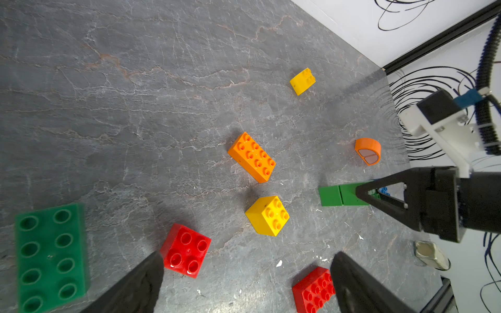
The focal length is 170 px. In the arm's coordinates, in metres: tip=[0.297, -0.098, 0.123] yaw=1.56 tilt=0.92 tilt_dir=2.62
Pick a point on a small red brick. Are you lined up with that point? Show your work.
Small red brick: at (186, 249)
Where the gripper would land if lowered straight down: (204, 241)
Error right in the image ≈ -0.014 m
Error up in the image ≈ -0.005 m
Image right, in the arm's axes = (cos(yaw), sin(yaw)) = (cos(1.56), sin(1.56)) = (0.011, 1.000)
Image up, in the arm's axes = (-sin(yaw), cos(yaw)) = (-1.000, 0.011)
Move = error right × image right + error up × image up = -0.014 × (0.011, 1.000) + (-0.005) × (-1.000, 0.011) = (0.005, -0.014) m
Goal = tip + move = (0.297, -0.098) + (0.005, -0.014) = (0.302, -0.112) m
Distance to move = √(0.005² + (-0.014)²) = 0.015 m
Lined up (within 0.02 m)? 0.015 < 0.02, so yes
